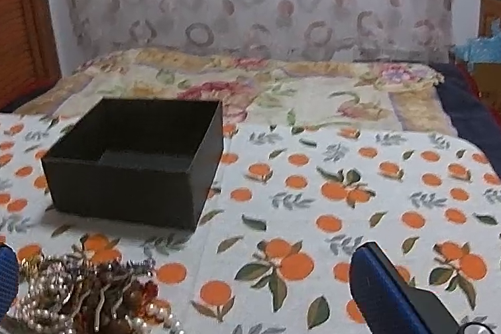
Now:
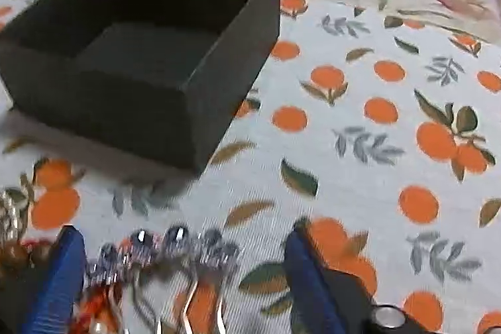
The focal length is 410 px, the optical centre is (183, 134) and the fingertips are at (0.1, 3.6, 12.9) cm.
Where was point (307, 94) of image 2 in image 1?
[248, 180]
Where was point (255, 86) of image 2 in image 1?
[215, 180]
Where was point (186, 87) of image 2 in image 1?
[189, 171]
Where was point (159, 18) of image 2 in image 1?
[139, 147]
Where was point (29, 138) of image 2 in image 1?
[69, 225]
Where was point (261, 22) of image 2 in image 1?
[215, 141]
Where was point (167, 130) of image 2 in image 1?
[173, 205]
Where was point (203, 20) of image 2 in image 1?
[171, 146]
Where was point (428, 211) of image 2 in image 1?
[336, 225]
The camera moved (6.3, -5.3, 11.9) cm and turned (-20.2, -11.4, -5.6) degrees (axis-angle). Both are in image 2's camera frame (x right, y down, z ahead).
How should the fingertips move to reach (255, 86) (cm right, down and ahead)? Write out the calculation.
In image 1: (215, 180)
Lens distortion: small
Without the rotation = (215, 180) rotated by (20.2, 11.4, 5.6) degrees = (304, 39)
Disparity in x = 304 - 255 = 49 px
Pixels from centre = 304 - 183 = 121 px
Depth = (focal length * move right - pixels from centre * move ahead) / disparity = (410 * 6.3 - 121 * 11.9) / 49 = (2583 - 1439.9) / 49 = 1143.1 / 49 = 23.3 cm
Right of the camera = (x - centre x) * depth / focal length = (255 - 183) * 23.3 / 410 = 4.1 cm
Down from the camera = (y - centre y) * depth / focal length = (86 - 134) * 23.3 / 410 = -2.7 cm
Offset = (right, down, depth) - fingertips = (4.1, -2.7, 23.3) - (0.1, 3.6, 12.9) = (4.0, -6.3, 10.4) cm
Is that point where the fingertips would close? no
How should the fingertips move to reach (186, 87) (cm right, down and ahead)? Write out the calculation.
In image 1: (189, 171)
Lens distortion: small
Without the rotation = (189, 171) rotated by (20.2, 11.4, 5.6) degrees = (278, 27)
Disparity in x = 278 - 186 = 92 px
Pixels from centre = 278 - 183 = 95 px
Depth = (focal length * move right - pixels from centre * move ahead) / disparity = (410 * 6.3 - 95 * 11.9) / 92 = (2583 - 1130.5) / 92 = 1452.5 / 92 = 15.8 cm
Right of the camera = (x - centre x) * depth / focal length = (186 - 183) * 15.8 / 410 = 0.1 cm
Down from the camera = (y - centre y) * depth / focal length = (87 - 134) * 15.8 / 410 = -1.8 cm
Offset = (right, down, depth) - fingertips = (0.1, -1.8, 15.8) - (0.1, 3.6, 12.9) = (0.0, -5.4, 2.9) cm
Is that point where the fingertips would close? no
